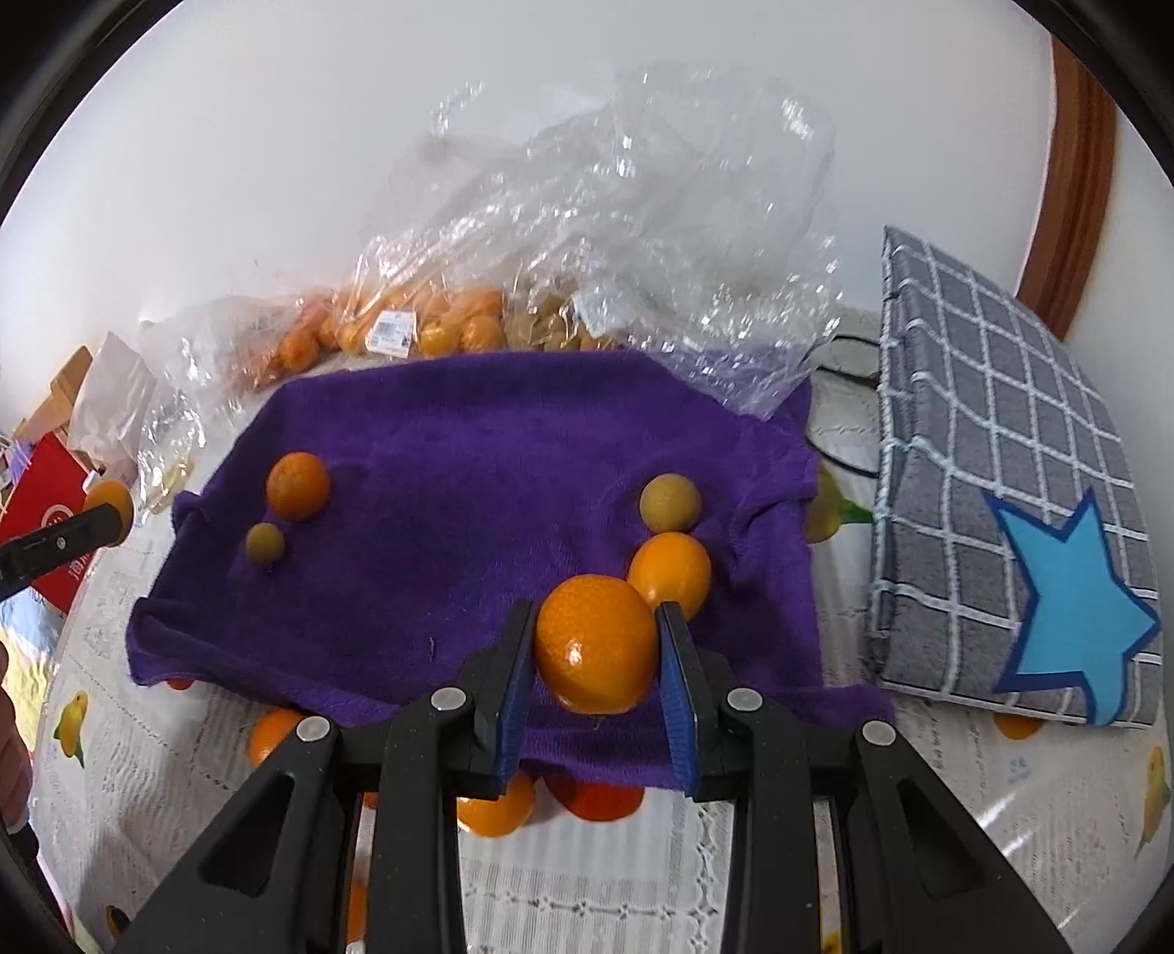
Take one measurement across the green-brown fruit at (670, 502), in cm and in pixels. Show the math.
Real size ≈ 2.7 cm
Opposite edges: (639, 504), (700, 501)
Size in the image = √((700 − 639)² + (504 − 501)²) = 61 px
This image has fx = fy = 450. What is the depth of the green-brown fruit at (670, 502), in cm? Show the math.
Distance from the camera = focal length × real size / size in the image = 450 × 2.7 / 61 = 19.9 cm
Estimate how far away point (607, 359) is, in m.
0.25
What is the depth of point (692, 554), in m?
0.17
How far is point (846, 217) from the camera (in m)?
0.30
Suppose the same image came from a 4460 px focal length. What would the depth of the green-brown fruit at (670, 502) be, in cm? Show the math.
Distance from the camera = focal length × real size / size in the image = 4460 × 2.7 / 61 = 197.4 cm
